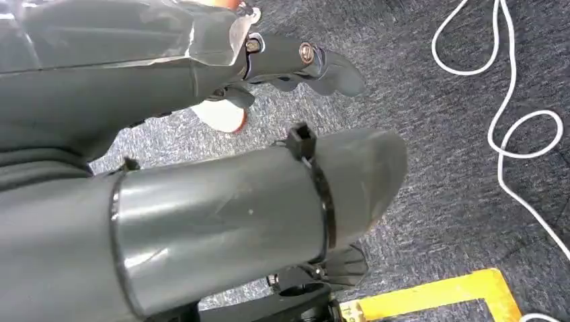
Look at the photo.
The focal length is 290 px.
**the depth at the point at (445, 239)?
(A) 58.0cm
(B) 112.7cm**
A

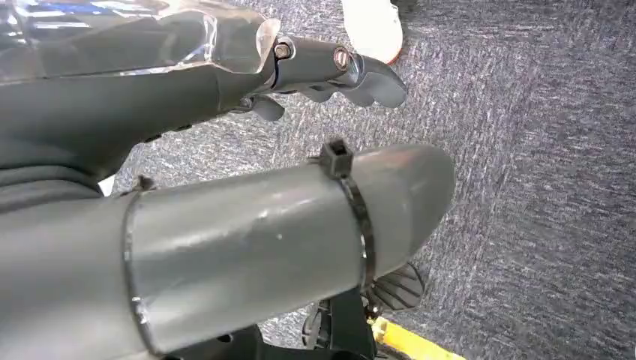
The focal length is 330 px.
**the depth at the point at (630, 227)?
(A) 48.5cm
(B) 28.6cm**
A

